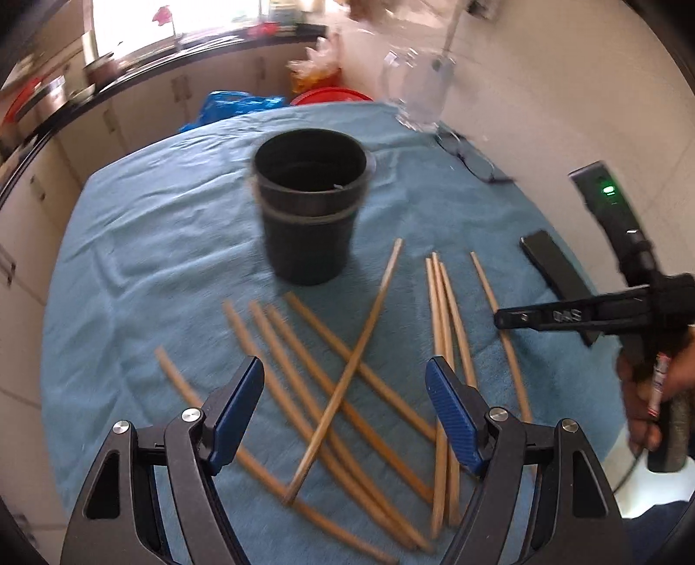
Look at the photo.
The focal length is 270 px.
Between the dark grey holder cup and the blue towel, the nearer to the camera turns out to be the dark grey holder cup.
Side to side, the width of the dark grey holder cup is about 6.6 cm.
